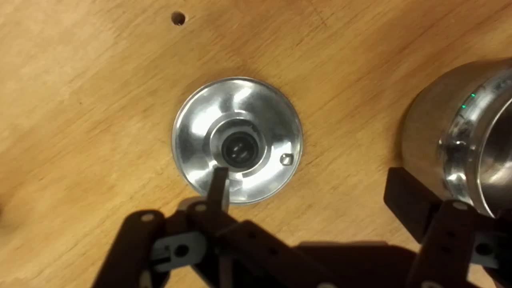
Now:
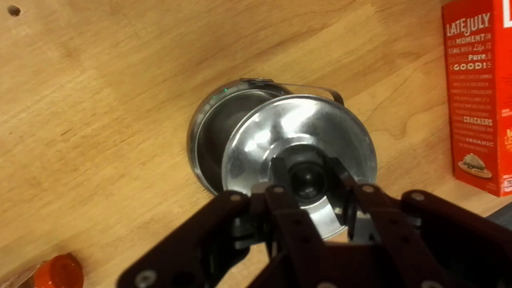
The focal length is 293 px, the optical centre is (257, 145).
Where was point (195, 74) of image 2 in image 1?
[397, 65]
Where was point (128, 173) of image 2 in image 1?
[316, 202]
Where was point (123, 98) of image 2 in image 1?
[309, 109]
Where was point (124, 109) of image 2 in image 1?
[310, 123]
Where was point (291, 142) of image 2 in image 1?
out of view
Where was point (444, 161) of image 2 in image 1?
out of view
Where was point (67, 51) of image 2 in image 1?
[242, 59]
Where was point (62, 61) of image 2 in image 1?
[236, 73]
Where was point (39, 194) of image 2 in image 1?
hidden
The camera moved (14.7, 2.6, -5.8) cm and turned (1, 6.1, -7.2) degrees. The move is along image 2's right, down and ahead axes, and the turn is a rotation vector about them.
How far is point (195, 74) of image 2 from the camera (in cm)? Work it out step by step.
Same point in image 1: (397, 65)
Lens distortion: small
Corrected for the turn = (397, 65) rotated by (-1, -6.1, 7.2) degrees = (368, 89)
Disparity in x = 368 - 195 = 173 px
Pixels from centre = 368 - 257 = 111 px
Depth = (focal length * move right - pixels from centre * move ahead) / disparity = (293 * 14.7 - 111 * (-5.8)) / 173 = (4307.1 - (-643.8)) / 173 = 4950.9 / 173 = 28.6 cm
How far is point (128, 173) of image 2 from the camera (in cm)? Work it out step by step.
Same point in image 1: (316, 202)
Lens distortion: small
Corrected for the turn = (316, 202) rotated by (-1, -6.1, 7.2) degrees = (277, 211)
Disparity in x = 277 - 128 = 149 px
Pixels from centre = 277 - 257 = 20 px
Depth = (focal length * move right - pixels from centre * move ahead) / disparity = (293 * 14.7 - 20 * (-5.8)) / 149 = (4307.1 - (-116)) / 149 = 4423.1 / 149 = 29.7 cm
